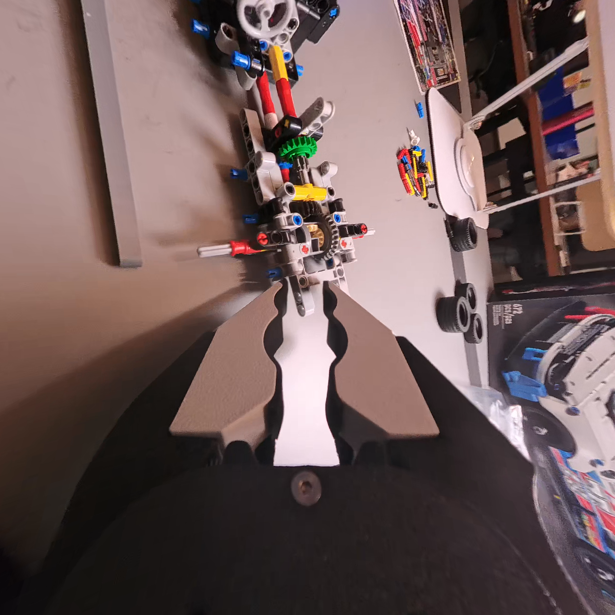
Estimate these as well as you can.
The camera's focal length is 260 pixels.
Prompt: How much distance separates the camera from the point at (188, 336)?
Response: approx. 12.3 centimetres

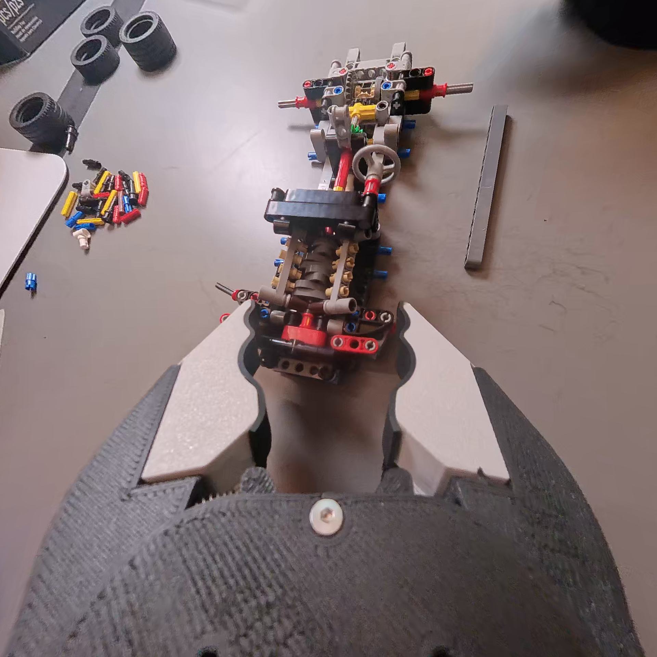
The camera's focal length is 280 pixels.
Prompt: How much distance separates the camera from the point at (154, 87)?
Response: approx. 26.2 centimetres

